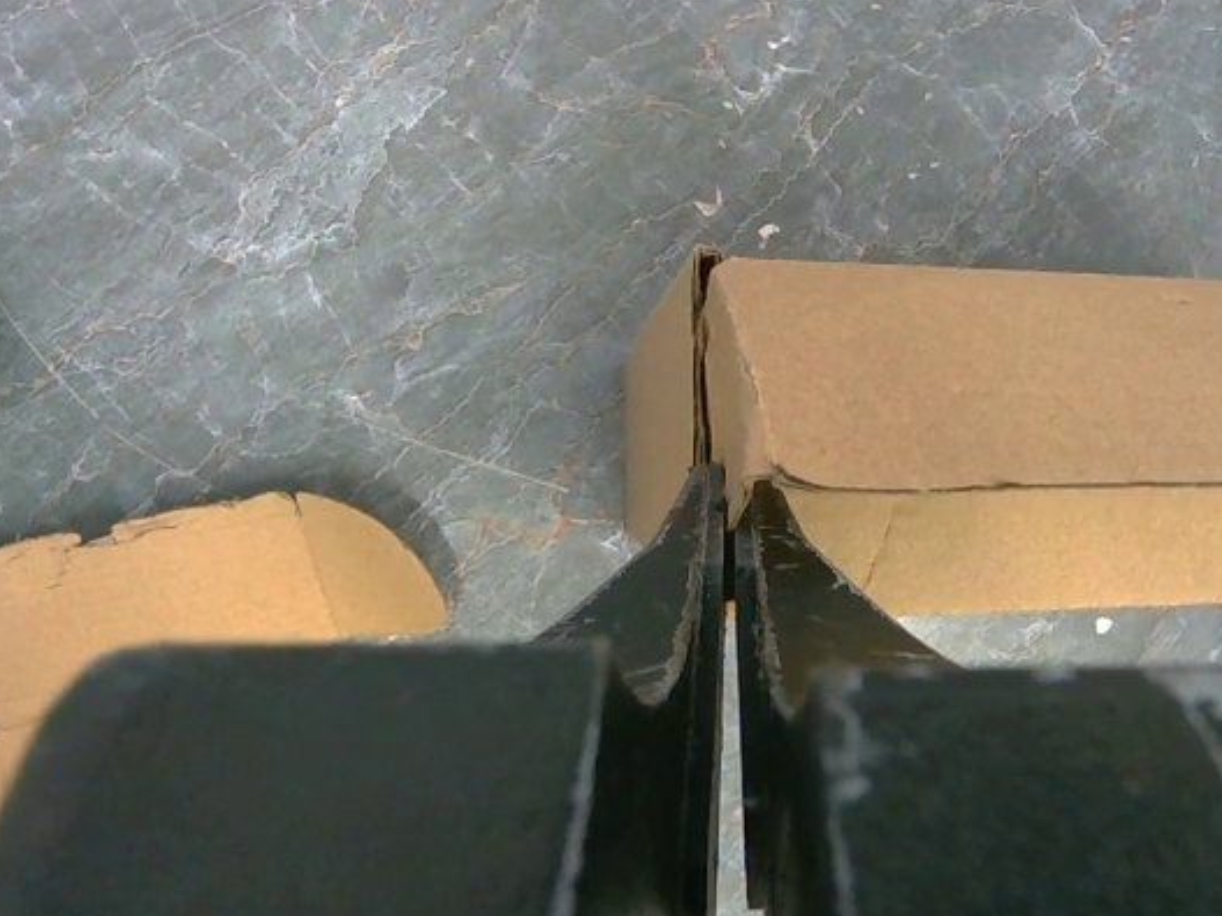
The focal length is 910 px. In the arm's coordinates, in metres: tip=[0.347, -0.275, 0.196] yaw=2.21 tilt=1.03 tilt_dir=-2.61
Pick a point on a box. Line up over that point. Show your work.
Box: at (986, 439)
Going straight down, the gripper lands at: (646, 504)
Error right in the picture ≈ 0.040 m
Error up in the picture ≈ 0.007 m
Picture right, in the arm's axes = (cos(yaw), sin(yaw)) = (cos(2.21), sin(2.21)) = (-0.597, 0.803)
Picture up, in the arm's axes = (-sin(yaw), cos(yaw)) = (-0.803, -0.597)
Move = error right * picture right + error up * picture up = 0.040 * (-0.597, 0.803) + 0.007 * (-0.803, -0.597) = (-0.030, 0.028) m
Target = tip + move = (0.347, -0.275) + (-0.030, 0.028) = (0.317, -0.247) m
Distance to move = sqrt((-0.030)^2 + 0.028^2) = 0.041 m
Lined up already (within 0.02 m)? 0.041 >= 0.02, so no
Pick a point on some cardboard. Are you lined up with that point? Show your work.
Cardboard: at (274, 566)
Going straight down, the gripper lands at: (646, 504)
Error right in the picture ≈ -0.119 m
Error up in the picture ≈ -0.020 m
Picture right, in the arm's axes = (cos(yaw), sin(yaw)) = (cos(2.21), sin(2.21)) = (-0.597, 0.803)
Picture up, in the arm's axes = (-sin(yaw), cos(yaw)) = (-0.803, -0.597)
Move = error right * picture right + error up * picture up = -0.119 * (-0.597, 0.803) + (-0.020) * (-0.803, -0.597) = (0.087, -0.084) m
Target = tip + move = (0.347, -0.275) + (0.087, -0.084) = (0.434, -0.359) m
Distance to move = sqrt(0.087^2 + (-0.084)^2) = 0.121 m
Lined up (within 0.02 m)? 0.121 >= 0.02, so no
